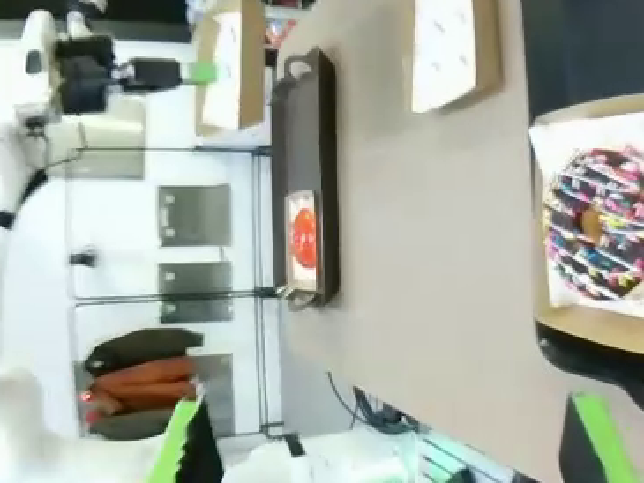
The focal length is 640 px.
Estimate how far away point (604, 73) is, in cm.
41.0
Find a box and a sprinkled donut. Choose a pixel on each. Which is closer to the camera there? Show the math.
Box: at (233, 29), depth ≈ 60.4 cm
Sprinkled donut: at (602, 201), depth ≈ 36.4 cm
Depths: 36.4 < 60.4
Closer to the camera: sprinkled donut
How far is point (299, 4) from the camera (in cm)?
324.8
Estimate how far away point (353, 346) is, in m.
0.861
